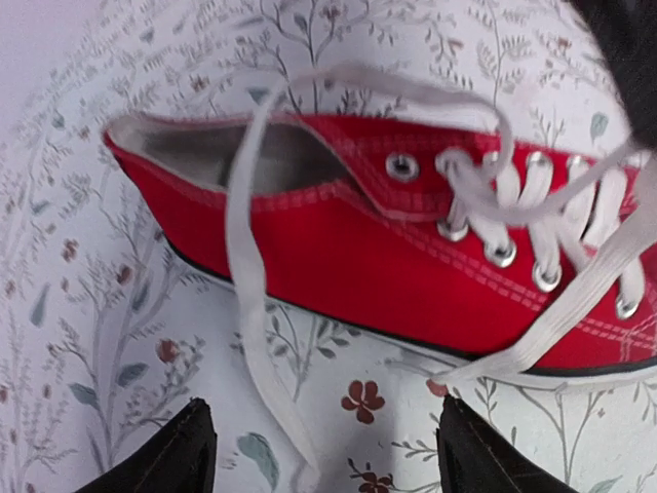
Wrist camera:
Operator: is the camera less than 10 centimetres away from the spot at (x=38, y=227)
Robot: no
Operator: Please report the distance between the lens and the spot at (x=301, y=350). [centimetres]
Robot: 13.8 centimetres
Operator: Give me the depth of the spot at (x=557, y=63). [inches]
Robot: 6.5 inches
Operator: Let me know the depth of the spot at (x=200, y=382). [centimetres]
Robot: 14.1 centimetres
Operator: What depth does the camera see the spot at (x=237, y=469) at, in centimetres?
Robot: 12.4 centimetres
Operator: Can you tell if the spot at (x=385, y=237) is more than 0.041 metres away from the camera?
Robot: yes
